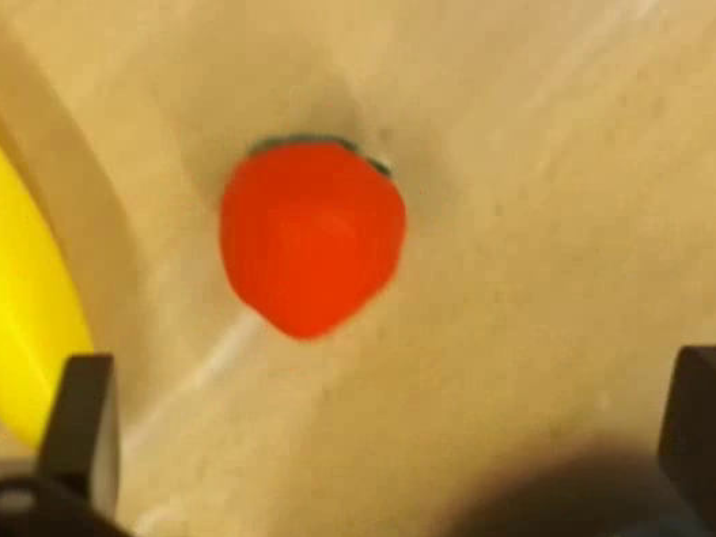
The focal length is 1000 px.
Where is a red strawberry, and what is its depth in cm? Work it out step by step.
Pixel: (314, 234)
Opposite edges: (239, 298), (374, 162)
Size in the image = sqrt((374 - 239)^2 + (298 - 162)^2) = 192 px
True size: about 4.7 cm
Distance from the camera = focal length * true size / size in the image = 1000 * 4.7 / 192 = 24.5 cm
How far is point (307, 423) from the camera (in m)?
0.289
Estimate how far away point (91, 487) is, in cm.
12.0
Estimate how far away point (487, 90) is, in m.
0.260
